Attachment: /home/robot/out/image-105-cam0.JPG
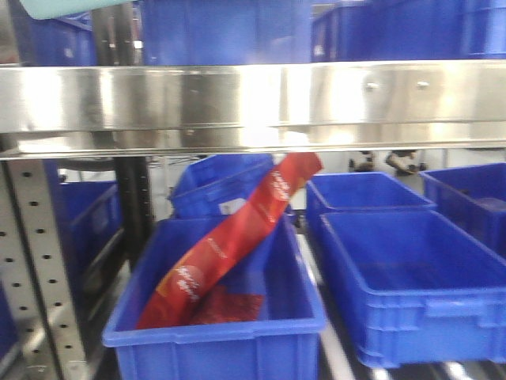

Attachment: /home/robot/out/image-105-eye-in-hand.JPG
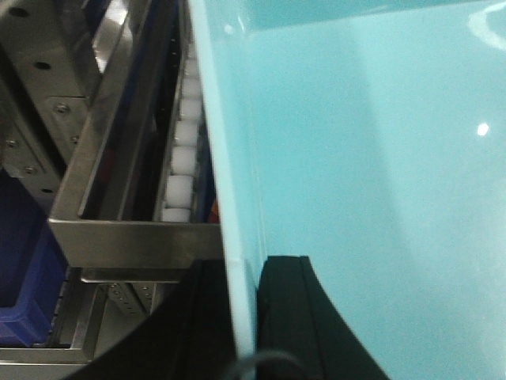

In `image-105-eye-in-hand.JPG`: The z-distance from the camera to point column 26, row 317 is 598 millimetres.
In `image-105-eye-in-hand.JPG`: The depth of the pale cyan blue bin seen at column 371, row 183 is 194 millimetres.
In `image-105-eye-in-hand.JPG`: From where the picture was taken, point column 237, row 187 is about 115 millimetres away.
